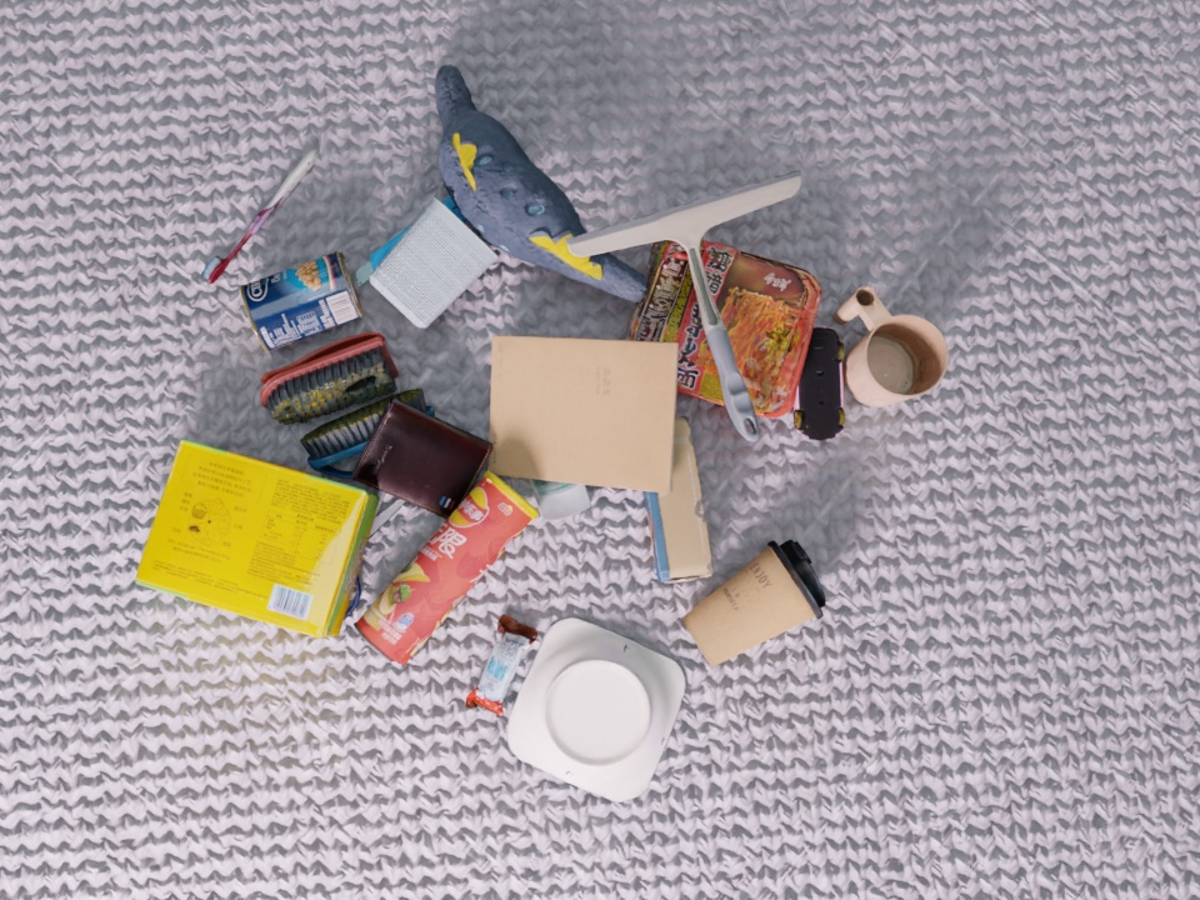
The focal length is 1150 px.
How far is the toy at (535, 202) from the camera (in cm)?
118.6
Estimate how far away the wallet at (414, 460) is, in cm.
119.5
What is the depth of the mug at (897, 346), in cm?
119.4
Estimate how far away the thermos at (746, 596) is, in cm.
118.2
